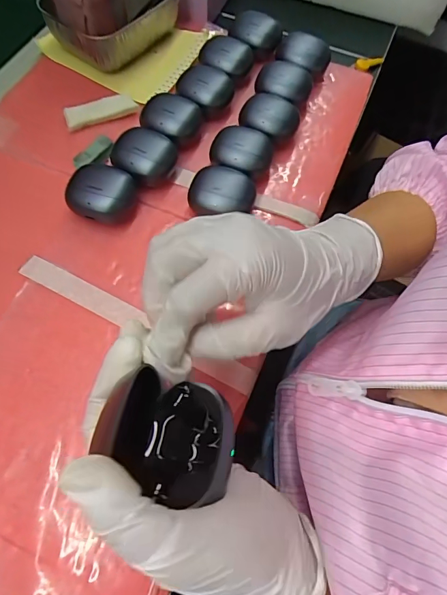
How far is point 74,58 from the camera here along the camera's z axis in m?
0.41

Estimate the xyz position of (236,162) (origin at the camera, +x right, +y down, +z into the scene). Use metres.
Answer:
(0.011, -0.120, 0.342)

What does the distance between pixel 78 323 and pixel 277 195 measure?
8.26 inches

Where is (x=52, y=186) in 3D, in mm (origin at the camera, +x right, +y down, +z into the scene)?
(-158, -102, 354)

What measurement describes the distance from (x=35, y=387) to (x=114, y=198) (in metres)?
0.16

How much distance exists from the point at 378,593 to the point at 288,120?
0.36 meters

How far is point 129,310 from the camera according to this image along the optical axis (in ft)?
1.00

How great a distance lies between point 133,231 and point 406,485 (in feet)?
0.89

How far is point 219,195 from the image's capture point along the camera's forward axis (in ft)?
1.05

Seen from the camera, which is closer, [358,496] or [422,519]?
[422,519]

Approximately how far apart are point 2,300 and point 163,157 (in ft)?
0.59

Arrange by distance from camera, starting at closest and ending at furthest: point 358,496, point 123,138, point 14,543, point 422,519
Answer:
1. point 422,519
2. point 358,496
3. point 14,543
4. point 123,138

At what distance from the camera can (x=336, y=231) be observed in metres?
0.25

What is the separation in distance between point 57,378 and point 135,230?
138mm

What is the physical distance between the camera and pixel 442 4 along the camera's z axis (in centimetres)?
45.8

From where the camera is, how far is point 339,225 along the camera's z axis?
252mm

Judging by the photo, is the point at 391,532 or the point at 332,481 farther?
the point at 332,481

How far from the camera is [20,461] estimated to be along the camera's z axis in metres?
0.26

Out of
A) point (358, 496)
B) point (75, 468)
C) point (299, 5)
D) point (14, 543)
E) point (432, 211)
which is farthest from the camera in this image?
point (299, 5)

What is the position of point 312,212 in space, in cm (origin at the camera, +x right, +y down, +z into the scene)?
(8.3, -8.0, 35.8)

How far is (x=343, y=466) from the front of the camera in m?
0.19

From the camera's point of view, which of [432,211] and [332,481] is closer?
[332,481]

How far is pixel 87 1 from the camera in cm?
35.1
